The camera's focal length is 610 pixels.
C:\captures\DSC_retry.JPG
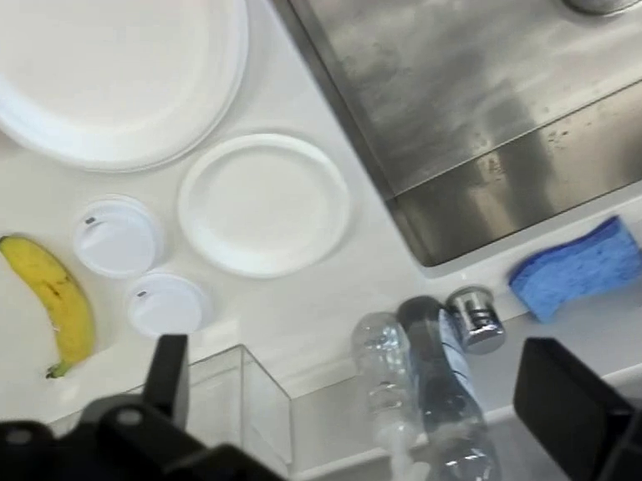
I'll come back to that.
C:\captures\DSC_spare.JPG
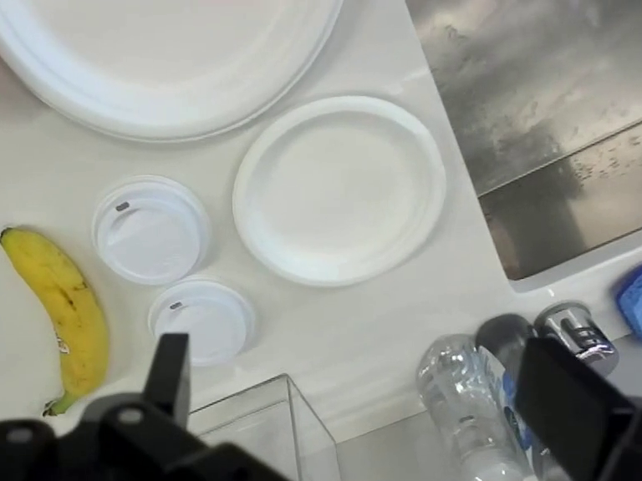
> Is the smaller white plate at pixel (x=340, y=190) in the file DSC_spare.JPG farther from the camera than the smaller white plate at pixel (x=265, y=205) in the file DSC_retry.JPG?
nope
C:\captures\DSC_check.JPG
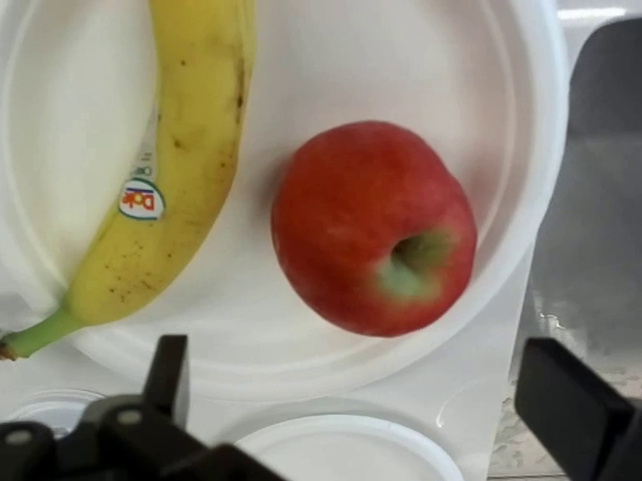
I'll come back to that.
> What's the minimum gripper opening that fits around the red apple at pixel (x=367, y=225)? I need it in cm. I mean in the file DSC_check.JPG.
about 6.4 centimeters
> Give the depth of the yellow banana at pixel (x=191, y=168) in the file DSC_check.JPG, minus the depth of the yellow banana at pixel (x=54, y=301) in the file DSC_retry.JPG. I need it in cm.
-37.4 centimeters
